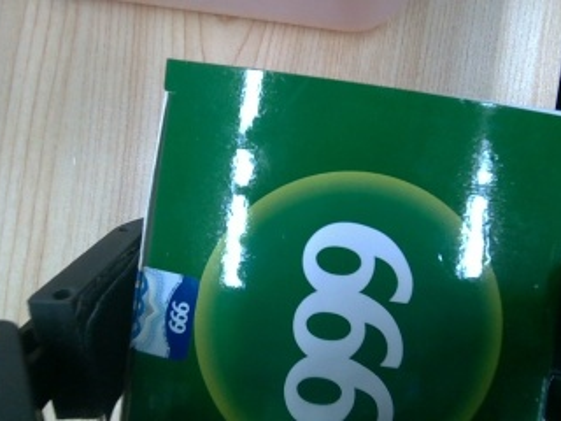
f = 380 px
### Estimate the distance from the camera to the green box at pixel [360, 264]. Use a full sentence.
Measured from the camera, the green box at pixel [360, 264] is 7.1 cm away.

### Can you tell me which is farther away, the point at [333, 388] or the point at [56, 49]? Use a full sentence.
Depth comparison of the point at [333, 388] and the point at [56, 49]: the farther is the point at [56, 49].

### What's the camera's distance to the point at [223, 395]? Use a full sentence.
The camera's distance to the point at [223, 395] comes out to 7.3 cm.

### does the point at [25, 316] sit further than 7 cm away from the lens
Yes

